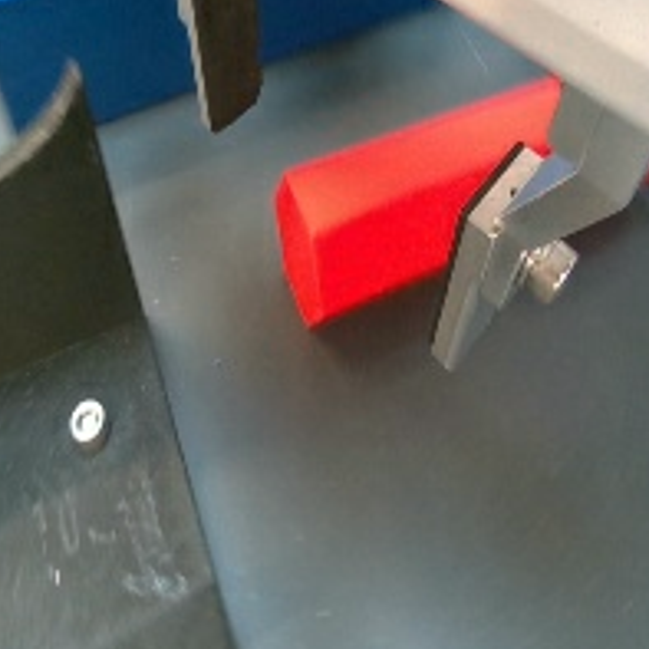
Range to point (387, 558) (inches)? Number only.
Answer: 5.8
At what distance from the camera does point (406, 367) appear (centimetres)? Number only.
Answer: 17.4
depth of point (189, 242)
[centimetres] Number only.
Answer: 19.1
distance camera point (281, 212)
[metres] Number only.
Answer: 0.173
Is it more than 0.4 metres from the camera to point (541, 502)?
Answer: No.
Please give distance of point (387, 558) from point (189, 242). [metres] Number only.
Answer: 0.109
